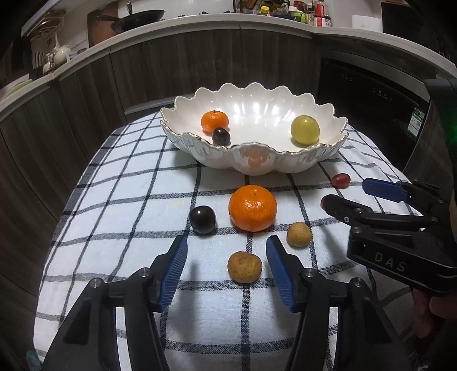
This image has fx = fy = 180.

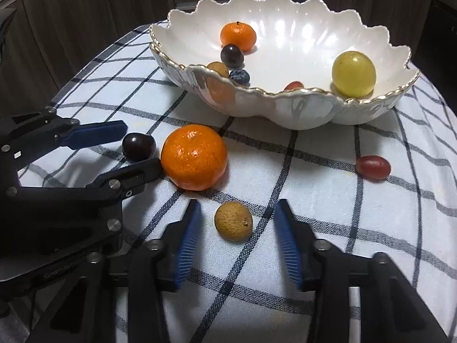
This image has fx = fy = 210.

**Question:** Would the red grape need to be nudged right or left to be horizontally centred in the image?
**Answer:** Left

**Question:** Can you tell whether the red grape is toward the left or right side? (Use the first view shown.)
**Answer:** Right

